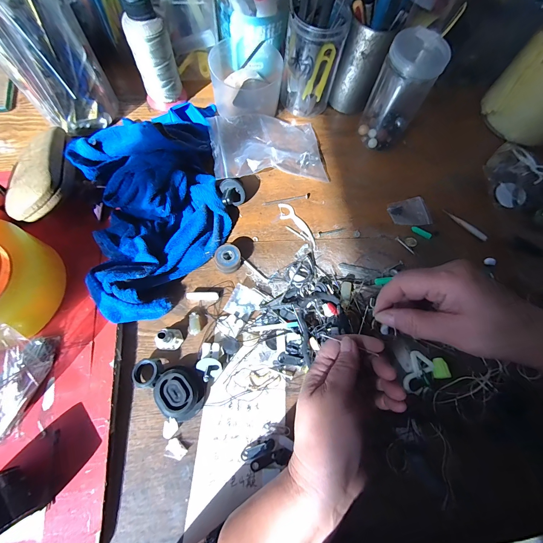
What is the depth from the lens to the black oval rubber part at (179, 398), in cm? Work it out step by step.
Opposite edges: (179, 366), (179, 423)
Actual size parallel to the image plane ≈ 5.6 cm
Size in the image = 423 − 366 = 57 px
Focal length ≈ 280 px
Depth = focal length × actual size / size in the image = 280 × 5.6 / 57 = 27.5 cm
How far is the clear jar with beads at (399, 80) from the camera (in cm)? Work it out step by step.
Opposite edges: (434, 30), (363, 143)
Actual size parallel to the image plane ≈ 17.2 cm
Size in the image = √((434 − 363)² + (143 − 30)²) = 133 px
Depth = focal length × actual size / size in the image = 280 × 17.2 / 133 = 36.2 cm
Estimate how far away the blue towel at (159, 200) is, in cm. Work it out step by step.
Opposite edges: (125, 118), (158, 319)
Actual size parallel to the image plane ≈ 23.4 cm
Size in the image = √((158 − 125)² + (319 − 118)²) = 204 px
Depth = focal length × actual size / size in the image = 280 × 23.4 / 204 = 32.1 cm
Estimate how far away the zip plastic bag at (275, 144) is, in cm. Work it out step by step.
Opposite edges: (211, 146), (320, 149)
Actual size parallel to the image plane ≈ 14.7 cm
Size in the image = √((320 − 211)² + (149 − 146)²) = 109 px
Depth = focal length × actual size / size in the image = 280 × 14.7 / 109 = 37.8 cm
